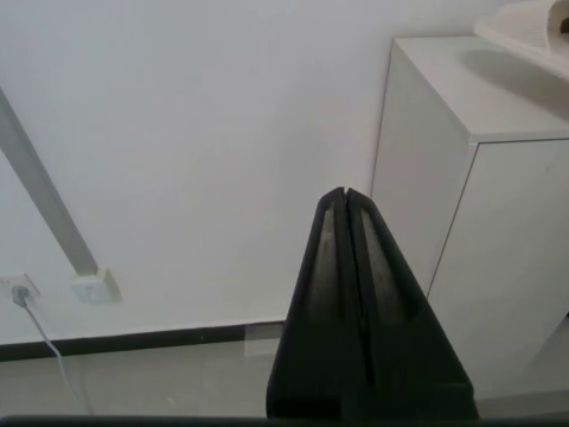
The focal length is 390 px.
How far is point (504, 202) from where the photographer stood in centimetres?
40.0

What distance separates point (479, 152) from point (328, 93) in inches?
12.96

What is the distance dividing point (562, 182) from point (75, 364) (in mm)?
1114

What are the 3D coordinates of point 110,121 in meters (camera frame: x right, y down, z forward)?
(-0.276, -0.147, 0.639)

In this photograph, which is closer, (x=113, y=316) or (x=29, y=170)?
(x=29, y=170)

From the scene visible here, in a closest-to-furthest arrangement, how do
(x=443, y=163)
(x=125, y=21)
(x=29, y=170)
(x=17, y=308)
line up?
(x=443, y=163), (x=125, y=21), (x=29, y=170), (x=17, y=308)

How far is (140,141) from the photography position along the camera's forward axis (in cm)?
66.3

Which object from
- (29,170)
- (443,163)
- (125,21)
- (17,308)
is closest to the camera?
(443,163)

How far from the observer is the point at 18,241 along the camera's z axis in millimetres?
780

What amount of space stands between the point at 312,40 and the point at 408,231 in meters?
0.319

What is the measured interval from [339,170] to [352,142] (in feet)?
0.197

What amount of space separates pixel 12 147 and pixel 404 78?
0.616m

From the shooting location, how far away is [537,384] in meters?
0.811

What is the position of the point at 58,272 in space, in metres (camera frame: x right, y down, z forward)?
(-0.469, 0.123, 0.836)

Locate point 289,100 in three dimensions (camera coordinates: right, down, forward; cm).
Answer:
(1.0, -18.5, 63.5)

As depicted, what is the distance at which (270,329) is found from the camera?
1017 millimetres

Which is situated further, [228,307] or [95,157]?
[228,307]

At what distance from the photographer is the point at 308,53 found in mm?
592

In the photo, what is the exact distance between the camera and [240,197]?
2.454 ft

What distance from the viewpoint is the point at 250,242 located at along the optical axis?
0.824m

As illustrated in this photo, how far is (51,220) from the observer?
0.731m

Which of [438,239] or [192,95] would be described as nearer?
[438,239]

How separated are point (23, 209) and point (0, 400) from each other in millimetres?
547
